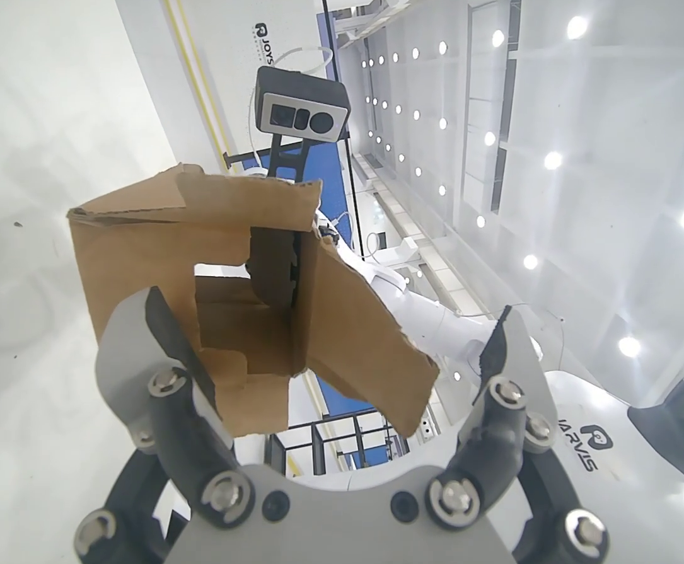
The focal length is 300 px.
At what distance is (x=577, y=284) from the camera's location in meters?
3.82

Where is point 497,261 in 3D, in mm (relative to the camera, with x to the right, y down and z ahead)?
(2669, -359, 5141)

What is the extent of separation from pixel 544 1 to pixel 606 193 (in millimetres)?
2342

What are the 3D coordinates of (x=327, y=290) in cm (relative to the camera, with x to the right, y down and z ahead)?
(-0.6, 0.4, 12.0)

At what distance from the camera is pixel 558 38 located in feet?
10.78

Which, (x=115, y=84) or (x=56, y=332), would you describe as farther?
(x=115, y=84)

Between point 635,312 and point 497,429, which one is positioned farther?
point 635,312

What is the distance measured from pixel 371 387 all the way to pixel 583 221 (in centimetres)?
461.7

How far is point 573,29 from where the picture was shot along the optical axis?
3.10 meters

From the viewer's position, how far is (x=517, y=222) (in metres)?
4.55

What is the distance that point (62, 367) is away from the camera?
243 mm

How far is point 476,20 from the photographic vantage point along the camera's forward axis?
4.33 metres

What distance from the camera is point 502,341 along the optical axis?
9.9 cm

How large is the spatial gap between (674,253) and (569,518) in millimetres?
4188

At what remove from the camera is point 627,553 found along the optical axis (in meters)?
0.26

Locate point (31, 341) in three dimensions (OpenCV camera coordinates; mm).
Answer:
(-244, 46, 221)

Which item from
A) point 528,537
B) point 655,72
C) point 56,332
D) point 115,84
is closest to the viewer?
point 528,537

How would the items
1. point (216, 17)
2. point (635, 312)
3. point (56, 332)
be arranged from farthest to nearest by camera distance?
point (635, 312), point (216, 17), point (56, 332)

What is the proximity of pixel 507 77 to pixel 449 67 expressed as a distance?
1397 millimetres

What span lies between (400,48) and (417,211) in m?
3.35

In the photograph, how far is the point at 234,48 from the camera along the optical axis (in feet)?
7.63

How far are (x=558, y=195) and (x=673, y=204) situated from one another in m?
1.27

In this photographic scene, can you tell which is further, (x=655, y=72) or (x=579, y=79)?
(x=579, y=79)
